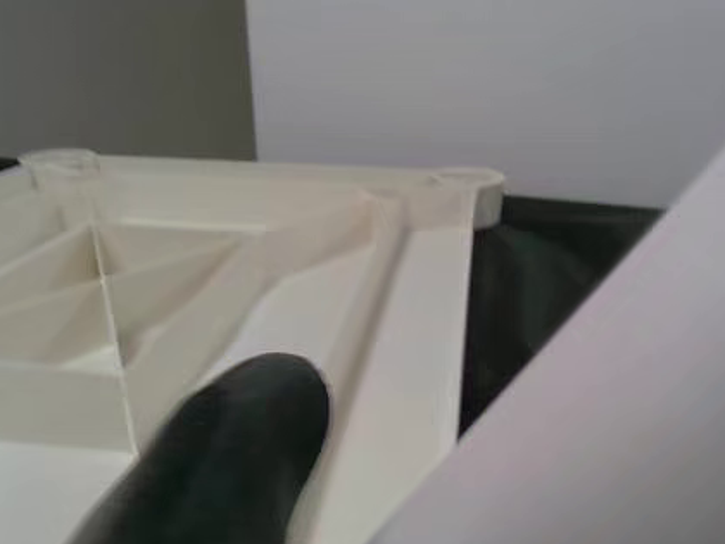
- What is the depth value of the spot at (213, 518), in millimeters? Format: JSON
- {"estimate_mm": 65}
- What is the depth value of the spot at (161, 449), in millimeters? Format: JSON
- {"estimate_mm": 73}
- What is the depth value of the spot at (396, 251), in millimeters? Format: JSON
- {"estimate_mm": 425}
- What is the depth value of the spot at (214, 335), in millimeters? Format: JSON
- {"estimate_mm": 326}
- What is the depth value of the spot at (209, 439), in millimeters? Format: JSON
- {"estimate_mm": 74}
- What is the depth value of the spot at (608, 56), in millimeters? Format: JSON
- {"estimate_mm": 514}
